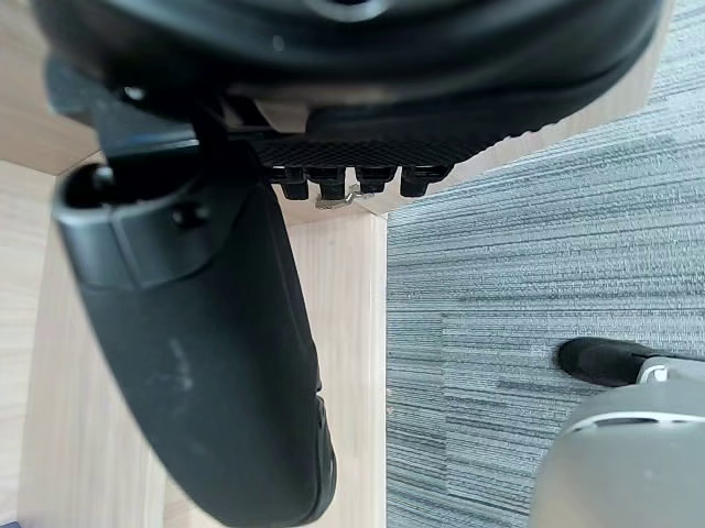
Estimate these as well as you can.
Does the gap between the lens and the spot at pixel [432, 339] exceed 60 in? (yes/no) no
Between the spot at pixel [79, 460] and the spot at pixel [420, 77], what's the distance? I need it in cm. Approximately 50.1 cm.
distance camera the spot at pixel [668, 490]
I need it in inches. 4.6 in, roughly.
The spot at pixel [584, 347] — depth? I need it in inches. Estimated at 19.6 in.
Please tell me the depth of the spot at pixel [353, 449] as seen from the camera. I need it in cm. It's about 62.1 cm away.
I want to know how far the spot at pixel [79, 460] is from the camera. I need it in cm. It's 35.5 cm away.
